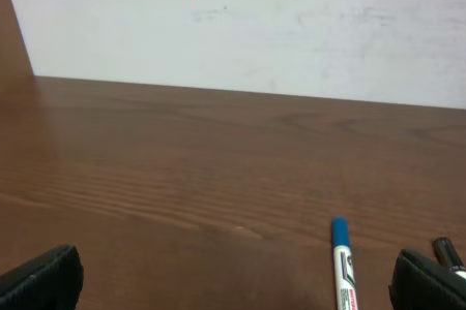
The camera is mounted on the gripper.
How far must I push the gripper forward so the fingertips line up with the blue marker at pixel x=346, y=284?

117 mm

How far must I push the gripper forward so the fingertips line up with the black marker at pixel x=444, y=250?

157 mm

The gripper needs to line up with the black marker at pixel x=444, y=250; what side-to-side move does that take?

189 mm right

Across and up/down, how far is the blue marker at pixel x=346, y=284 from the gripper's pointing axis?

88 mm right / 141 mm down

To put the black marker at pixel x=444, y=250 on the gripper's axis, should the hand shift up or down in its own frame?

down

